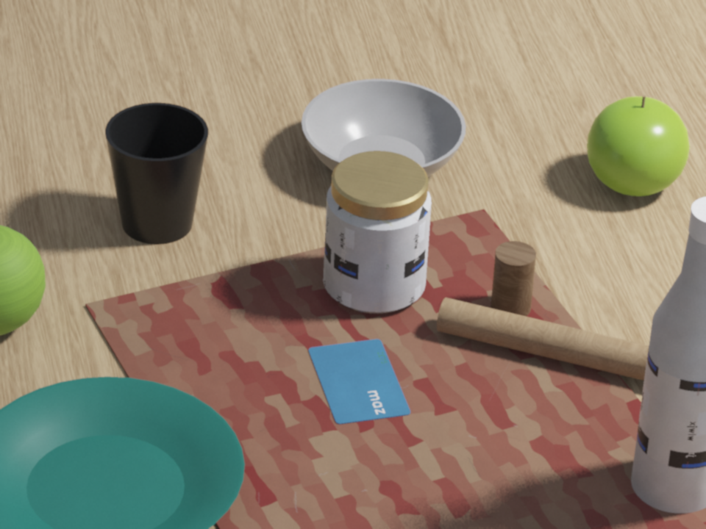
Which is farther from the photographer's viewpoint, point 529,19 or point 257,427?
point 529,19

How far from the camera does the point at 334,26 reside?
234.6cm

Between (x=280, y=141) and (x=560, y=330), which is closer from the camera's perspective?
(x=560, y=330)

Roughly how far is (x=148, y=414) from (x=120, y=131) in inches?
10.57

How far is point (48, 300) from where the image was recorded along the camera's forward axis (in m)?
2.032

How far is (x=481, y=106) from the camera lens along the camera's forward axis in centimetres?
225.8

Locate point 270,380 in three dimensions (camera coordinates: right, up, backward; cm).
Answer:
(-5.9, -8.2, -196.6)

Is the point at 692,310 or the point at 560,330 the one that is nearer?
the point at 692,310

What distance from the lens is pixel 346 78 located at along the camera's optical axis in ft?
7.489

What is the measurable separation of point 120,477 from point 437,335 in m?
0.276

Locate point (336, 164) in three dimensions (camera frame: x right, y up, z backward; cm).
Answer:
(-1.3, 7.7, -212.6)

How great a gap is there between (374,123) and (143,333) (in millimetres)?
316

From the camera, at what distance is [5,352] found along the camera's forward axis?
1.982 meters

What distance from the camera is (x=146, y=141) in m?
2.103

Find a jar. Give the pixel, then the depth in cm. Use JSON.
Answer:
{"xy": [376, 232], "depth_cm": 197.9}

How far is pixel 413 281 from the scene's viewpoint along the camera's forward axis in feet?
6.629

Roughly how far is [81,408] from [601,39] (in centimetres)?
65.6

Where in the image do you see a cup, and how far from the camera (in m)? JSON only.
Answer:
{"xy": [157, 169], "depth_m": 2.037}

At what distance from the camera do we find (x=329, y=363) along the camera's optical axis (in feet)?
6.502
